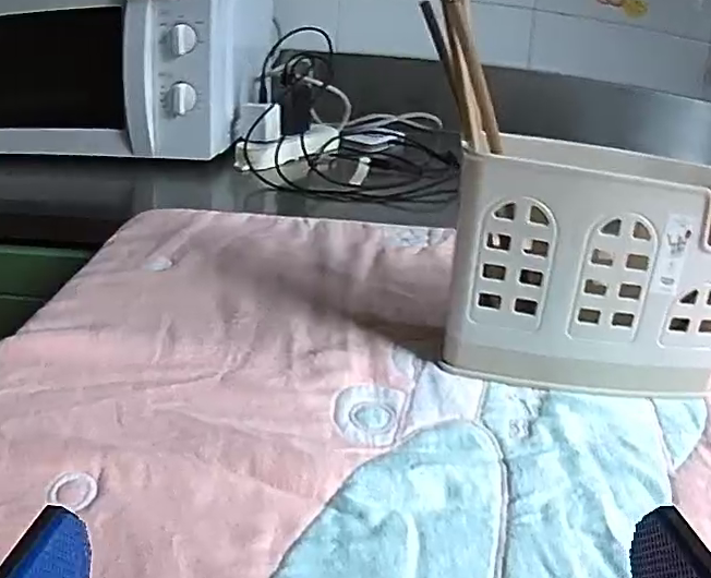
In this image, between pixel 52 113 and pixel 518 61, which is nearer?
pixel 52 113

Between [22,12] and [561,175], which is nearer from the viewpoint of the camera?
[561,175]

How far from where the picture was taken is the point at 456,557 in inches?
11.16

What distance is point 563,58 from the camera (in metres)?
1.070

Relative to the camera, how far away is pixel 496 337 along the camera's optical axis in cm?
40.7

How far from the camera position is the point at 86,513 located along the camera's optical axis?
0.953 feet

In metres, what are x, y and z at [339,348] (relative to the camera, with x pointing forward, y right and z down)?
(0.436, -0.010, 0.038)

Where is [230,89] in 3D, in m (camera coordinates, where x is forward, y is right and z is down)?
(0.851, -0.164, -0.263)

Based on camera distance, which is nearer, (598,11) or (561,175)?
(561,175)

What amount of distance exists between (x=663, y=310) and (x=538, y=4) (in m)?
0.828

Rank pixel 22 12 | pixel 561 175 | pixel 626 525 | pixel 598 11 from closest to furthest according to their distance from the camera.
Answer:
pixel 626 525, pixel 561 175, pixel 22 12, pixel 598 11

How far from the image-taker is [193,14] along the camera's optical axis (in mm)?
747

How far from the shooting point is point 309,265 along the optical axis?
0.551 metres

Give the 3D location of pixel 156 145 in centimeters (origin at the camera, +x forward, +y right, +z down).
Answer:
(82.3, -25.4, -18.5)

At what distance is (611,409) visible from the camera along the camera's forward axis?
1.271 ft

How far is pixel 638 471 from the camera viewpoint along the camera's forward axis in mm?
337

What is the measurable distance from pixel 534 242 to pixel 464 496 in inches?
5.93

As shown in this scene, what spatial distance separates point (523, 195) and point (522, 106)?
798mm

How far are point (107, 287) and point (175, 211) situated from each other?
0.174m

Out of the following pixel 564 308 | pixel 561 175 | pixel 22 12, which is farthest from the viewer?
pixel 22 12

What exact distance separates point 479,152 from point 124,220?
45.2 centimetres

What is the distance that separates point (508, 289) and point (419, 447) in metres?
0.109

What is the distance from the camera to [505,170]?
362 millimetres
